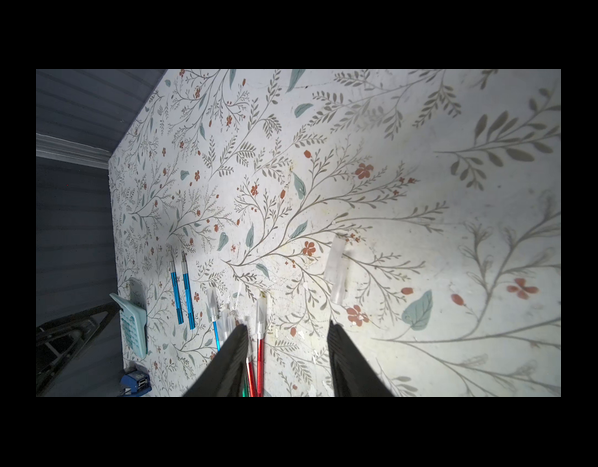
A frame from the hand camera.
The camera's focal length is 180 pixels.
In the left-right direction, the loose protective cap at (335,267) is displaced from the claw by 0.043 m right.
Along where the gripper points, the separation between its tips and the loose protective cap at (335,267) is 0.083 m.
